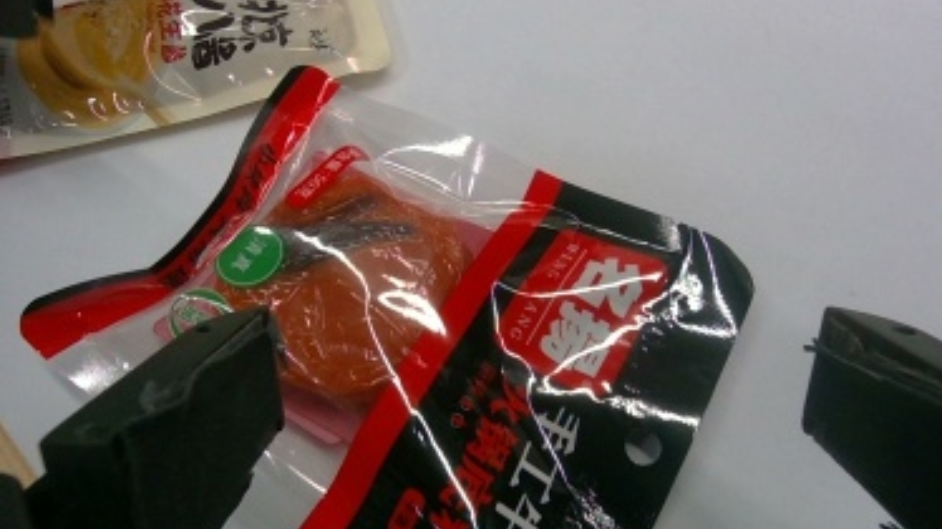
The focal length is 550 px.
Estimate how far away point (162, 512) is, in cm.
6.0
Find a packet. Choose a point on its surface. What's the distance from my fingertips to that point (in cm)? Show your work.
Where the fingertips would meet: at (535, 336), depth ≈ 11.2 cm
Packet: at (507, 389), depth ≈ 13.0 cm
Forward = object depth - fingertip depth = 13.0 - 11.2 = 1.8 cm
Right of the fingertips ≈ -0.5 cm
Down from the fingertips ≈ 1.4 cm
Straight-line distance = sqrt(forward^2 + right^2 + down^2) = sqrt(1.8^2 + (-0.5)^2 + 1.4^2) = 2.3 cm
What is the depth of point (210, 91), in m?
0.189
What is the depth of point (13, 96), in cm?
18.4
